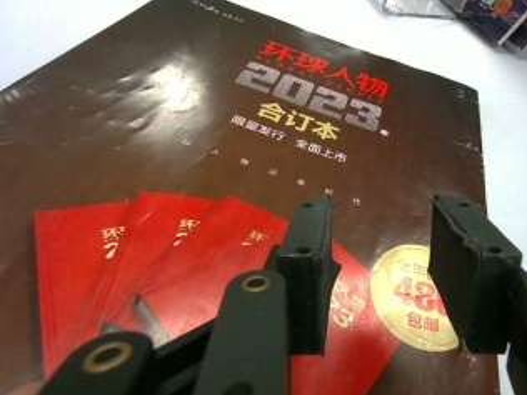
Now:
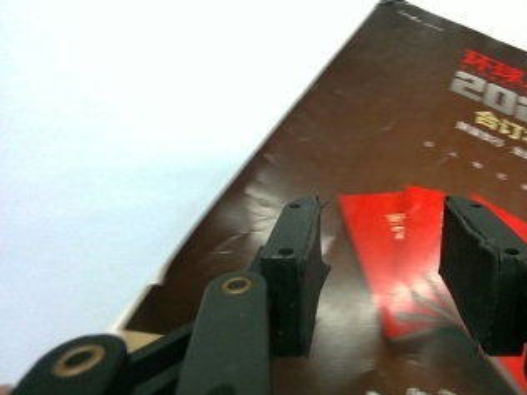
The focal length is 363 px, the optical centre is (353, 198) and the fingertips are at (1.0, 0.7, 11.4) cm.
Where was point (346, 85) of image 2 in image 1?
[88, 80]
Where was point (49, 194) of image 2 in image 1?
out of view
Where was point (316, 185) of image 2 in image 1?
out of view
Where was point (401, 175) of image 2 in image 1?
[137, 180]
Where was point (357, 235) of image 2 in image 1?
[47, 259]
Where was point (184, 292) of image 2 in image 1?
out of view
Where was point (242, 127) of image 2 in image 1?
out of view
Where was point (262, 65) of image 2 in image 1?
out of view
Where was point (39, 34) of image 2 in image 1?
out of view
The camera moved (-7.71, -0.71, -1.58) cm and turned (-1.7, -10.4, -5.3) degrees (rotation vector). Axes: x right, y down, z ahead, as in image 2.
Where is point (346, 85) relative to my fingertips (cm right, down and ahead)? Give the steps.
In image 1: (88, 80)
Lens distortion: small
Corrected for the turn = (88, 80) rotated by (1.7, 10.4, 5.3) degrees = (187, 62)
Shift in x = 187 - 346 = -159 px
Pixels from centre = 187 - 353 = -166 px
Depth = (focal length * move right - pixels from centre * move ahead) / shift = (363 * (-7.71) - (-166) * (-1.58)) / (-159) = (-2798.73 - 262.28) / (-159) = -3061.01 / (-159) = 19.3 cm
Right of the camera = (x - centre x) * depth / focal length = (346 - 353) * 19.3 / 363 = -0.4 cm
Down from the camera = (y - centre y) * depth / focal length = (85 - 198) * 19.3 / 363 = -6.0 cm
Offset = (right, down, depth) - fingertips = (-0.4, -6.0, 19.3) - (1.0, 0.7, 11.4) = (-1.4, -6.7, 7.9) cm
Between the fingers? no
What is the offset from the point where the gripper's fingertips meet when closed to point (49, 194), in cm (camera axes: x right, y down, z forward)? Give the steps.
In image 1: out of view, so can't triangulate
Depth by eye ~ 13.4 cm
Right of the camera ~ -11.4 cm
Down from the camera ~ -0.1 cm
Offset = (right, down, depth) - fingertips = (-11.4, -0.1, 13.4) - (1.0, 0.7, 11.4) = (-12.4, -0.8, 2.0) cm
Between the fingers? no
